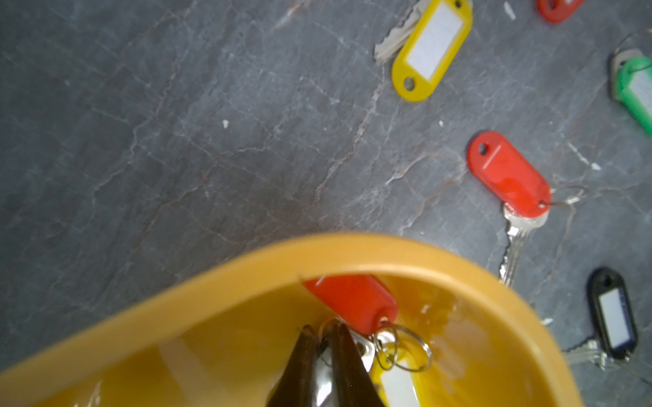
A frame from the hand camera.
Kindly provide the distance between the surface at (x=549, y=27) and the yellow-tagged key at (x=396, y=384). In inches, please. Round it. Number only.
7
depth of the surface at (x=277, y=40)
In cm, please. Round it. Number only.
10
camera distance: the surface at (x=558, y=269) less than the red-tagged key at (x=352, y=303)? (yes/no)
no
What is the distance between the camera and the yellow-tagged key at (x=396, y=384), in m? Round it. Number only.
0.10
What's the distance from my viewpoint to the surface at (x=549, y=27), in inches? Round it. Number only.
5
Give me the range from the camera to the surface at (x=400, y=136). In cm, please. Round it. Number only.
11
